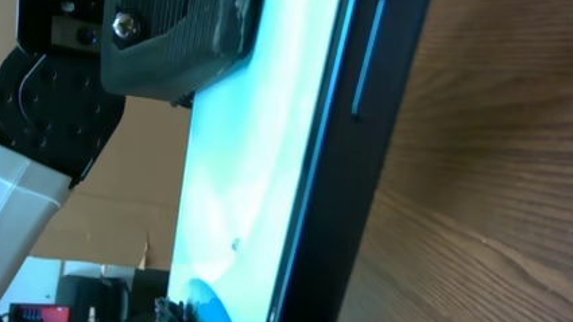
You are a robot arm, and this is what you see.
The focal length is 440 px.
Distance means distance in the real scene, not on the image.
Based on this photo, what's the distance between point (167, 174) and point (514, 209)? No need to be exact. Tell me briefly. It's about 707 mm.
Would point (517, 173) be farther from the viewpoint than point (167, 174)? No.
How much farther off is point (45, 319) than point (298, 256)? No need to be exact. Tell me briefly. 2049 mm farther.
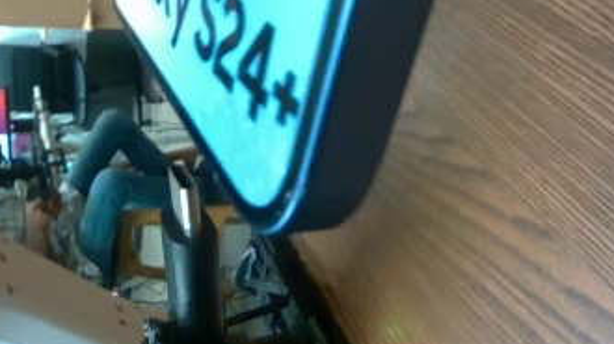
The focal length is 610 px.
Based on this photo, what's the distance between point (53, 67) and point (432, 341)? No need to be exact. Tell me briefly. It's about 2816 mm.
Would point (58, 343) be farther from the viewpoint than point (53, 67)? No.
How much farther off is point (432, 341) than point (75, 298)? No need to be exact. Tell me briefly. 80 mm farther.
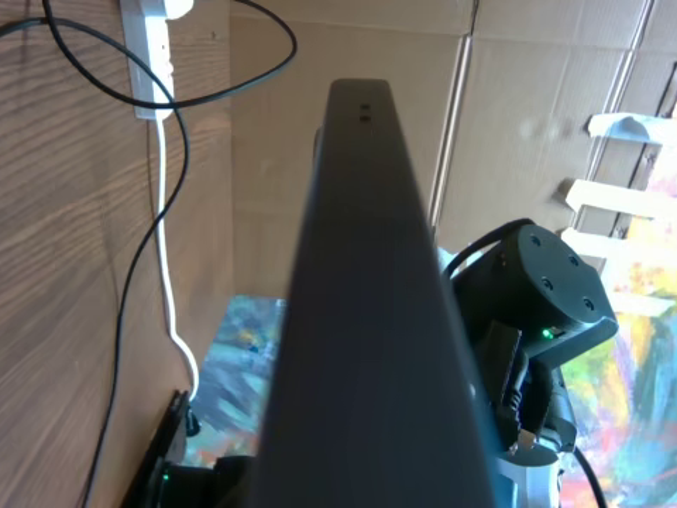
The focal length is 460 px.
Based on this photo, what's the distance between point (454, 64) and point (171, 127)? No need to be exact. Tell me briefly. It's about 550 mm.
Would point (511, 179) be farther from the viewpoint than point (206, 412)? No.
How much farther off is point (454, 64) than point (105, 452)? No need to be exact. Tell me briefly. 396 mm farther.
